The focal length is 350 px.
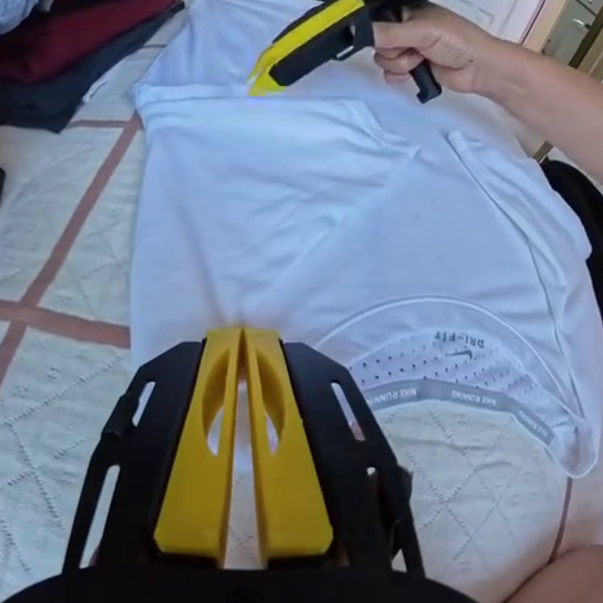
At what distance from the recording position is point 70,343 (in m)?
0.16

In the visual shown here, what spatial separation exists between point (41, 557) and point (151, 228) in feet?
0.65

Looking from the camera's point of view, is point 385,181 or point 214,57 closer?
point 385,181

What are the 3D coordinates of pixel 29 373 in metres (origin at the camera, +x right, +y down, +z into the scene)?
(-0.141, 0.035, 0.143)

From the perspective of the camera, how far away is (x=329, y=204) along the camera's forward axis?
246mm

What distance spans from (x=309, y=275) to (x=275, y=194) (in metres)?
0.07

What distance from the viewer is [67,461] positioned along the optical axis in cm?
13.0

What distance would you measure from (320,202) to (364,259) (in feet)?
0.18

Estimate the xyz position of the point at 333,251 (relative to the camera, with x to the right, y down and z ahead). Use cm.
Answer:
(2.0, -3.2, 22.1)

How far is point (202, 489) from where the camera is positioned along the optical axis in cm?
6.5

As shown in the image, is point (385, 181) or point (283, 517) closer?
point (283, 517)

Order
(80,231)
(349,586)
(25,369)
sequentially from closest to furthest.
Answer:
(349,586) → (25,369) → (80,231)

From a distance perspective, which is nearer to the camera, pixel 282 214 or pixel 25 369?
pixel 25 369

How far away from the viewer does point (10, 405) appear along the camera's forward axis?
5.19 inches

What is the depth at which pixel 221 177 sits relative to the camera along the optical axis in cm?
24.0

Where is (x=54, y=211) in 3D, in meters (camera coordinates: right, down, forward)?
(-0.164, -0.067, 0.195)

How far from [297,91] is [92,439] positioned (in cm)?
34.8

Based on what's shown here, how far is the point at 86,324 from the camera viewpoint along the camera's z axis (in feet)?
0.54

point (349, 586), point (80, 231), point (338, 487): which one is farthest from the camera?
point (80, 231)

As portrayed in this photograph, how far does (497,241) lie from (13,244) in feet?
1.21

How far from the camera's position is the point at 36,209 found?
7.58 inches

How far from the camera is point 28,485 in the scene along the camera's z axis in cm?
11.7

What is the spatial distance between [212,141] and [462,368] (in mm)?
243
